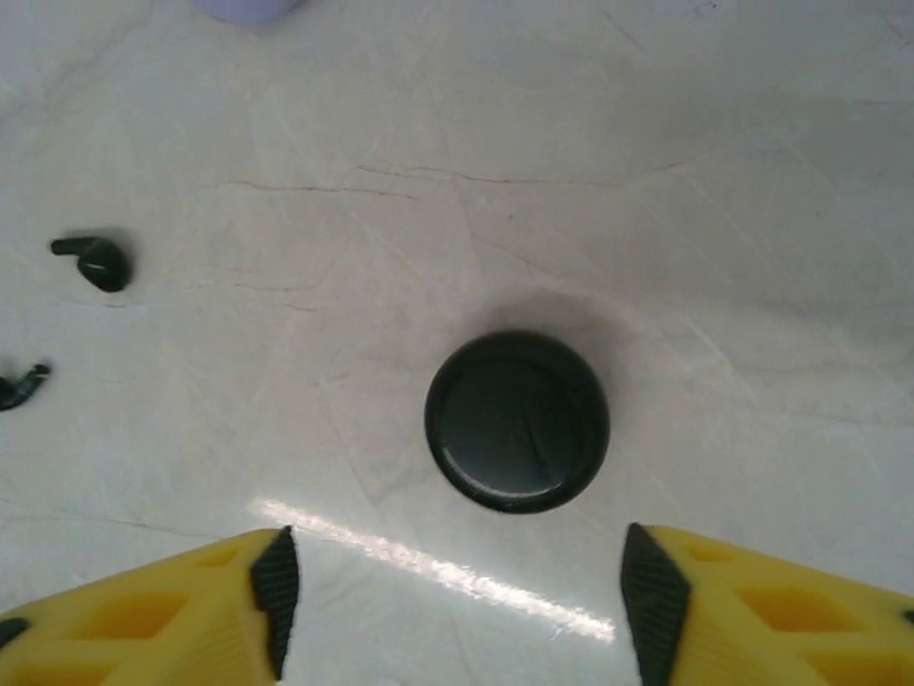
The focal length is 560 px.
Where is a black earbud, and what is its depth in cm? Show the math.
Pixel: (103, 263)
Edges: (81, 273), (108, 239)
Apparent size = √((108 - 81)² + (273 - 239)²) = 43 px
Real size ≈ 1.4 cm
Distance from the camera = focal length · real size / apparent size = 560 · 1.4 / 43 = 18.2 cm
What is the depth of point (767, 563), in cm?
7.3
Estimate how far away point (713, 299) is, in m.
0.145
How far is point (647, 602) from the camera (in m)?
0.082
